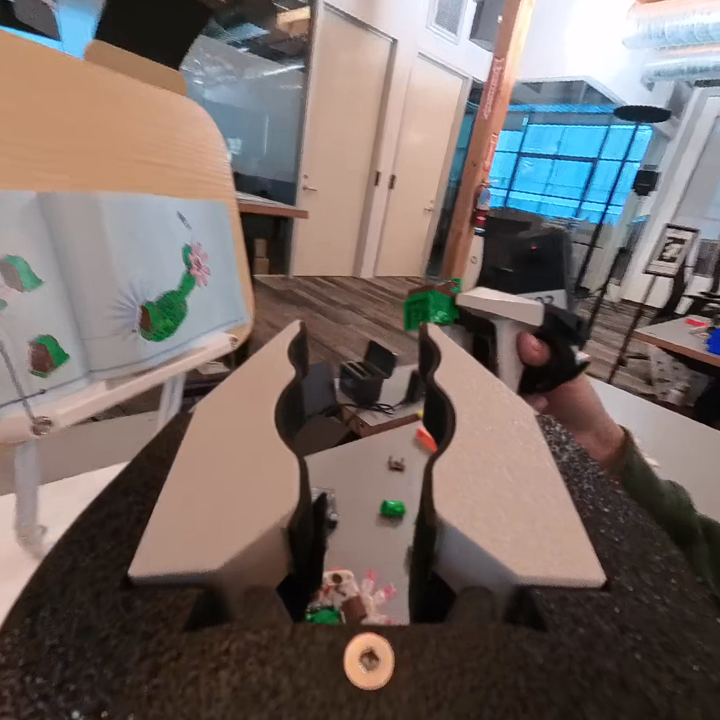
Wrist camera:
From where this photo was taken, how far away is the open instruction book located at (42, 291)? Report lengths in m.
0.266m

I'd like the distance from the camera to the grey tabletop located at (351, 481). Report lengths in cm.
51.4cm

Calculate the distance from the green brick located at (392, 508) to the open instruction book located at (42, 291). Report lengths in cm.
36.9cm

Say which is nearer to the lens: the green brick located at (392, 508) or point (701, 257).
the green brick located at (392, 508)

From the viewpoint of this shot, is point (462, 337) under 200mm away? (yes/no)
no

